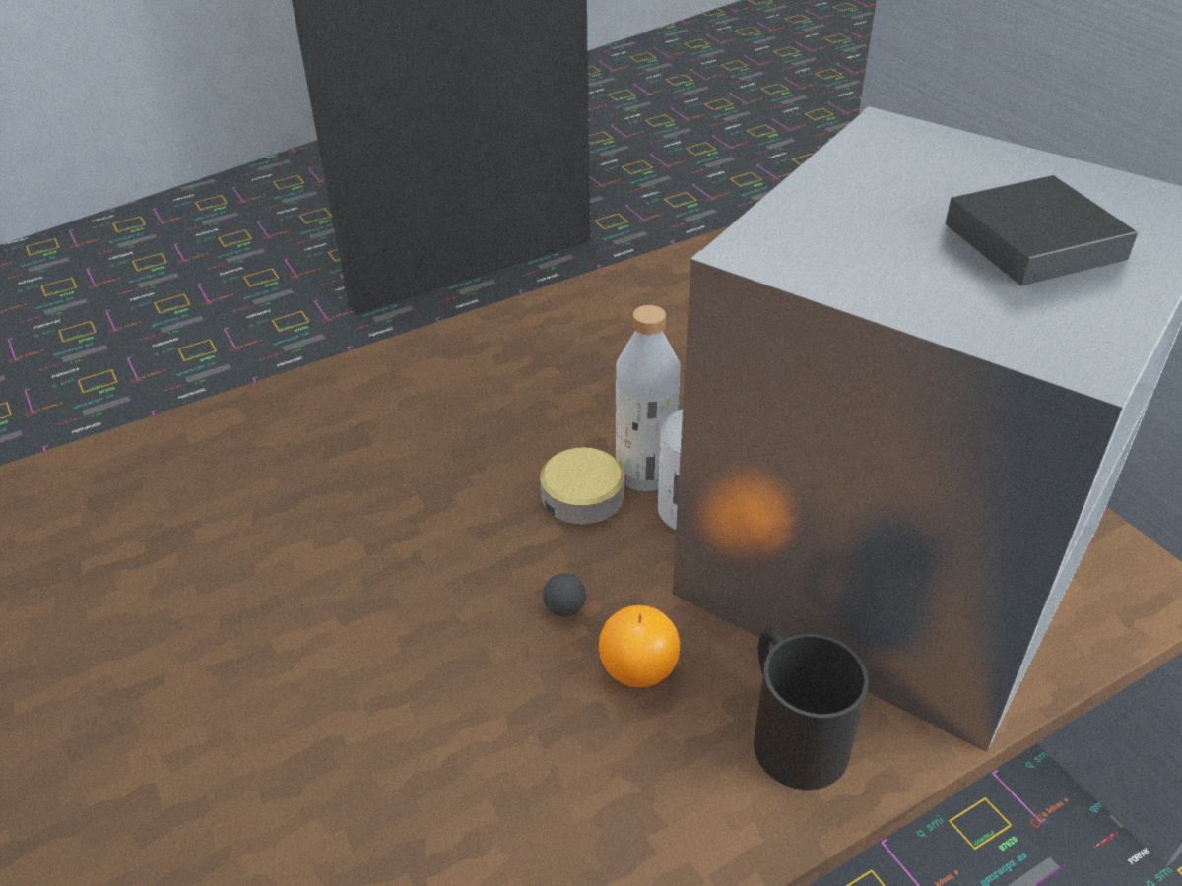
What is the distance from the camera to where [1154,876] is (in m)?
1.539

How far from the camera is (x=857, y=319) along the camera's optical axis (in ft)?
2.431

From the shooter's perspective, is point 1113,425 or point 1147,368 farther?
point 1147,368

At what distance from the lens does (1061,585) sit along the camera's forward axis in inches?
40.21

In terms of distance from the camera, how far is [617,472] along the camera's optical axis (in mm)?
1112

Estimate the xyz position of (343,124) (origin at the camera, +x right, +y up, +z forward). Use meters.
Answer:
(-0.517, 0.665, 2.308)

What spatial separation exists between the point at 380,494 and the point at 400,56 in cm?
143.8

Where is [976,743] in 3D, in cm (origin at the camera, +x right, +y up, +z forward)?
(31.6, -24.6, 90.6)

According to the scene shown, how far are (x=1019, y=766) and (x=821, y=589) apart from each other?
0.963 meters

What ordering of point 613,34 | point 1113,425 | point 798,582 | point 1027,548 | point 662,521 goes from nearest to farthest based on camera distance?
1. point 1113,425
2. point 1027,548
3. point 798,582
4. point 662,521
5. point 613,34

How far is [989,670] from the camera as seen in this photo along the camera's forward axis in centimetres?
85.1

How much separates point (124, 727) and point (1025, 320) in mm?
779

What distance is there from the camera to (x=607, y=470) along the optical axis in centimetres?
111.5

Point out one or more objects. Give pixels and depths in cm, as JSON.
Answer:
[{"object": "bottle", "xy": [644, 398], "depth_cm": 106.1}, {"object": "box", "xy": [1039, 229], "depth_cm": 77.6}]

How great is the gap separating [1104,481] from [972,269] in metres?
0.223

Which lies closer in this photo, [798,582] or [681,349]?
[798,582]

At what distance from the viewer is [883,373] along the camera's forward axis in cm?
75.3

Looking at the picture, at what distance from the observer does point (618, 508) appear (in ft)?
3.649
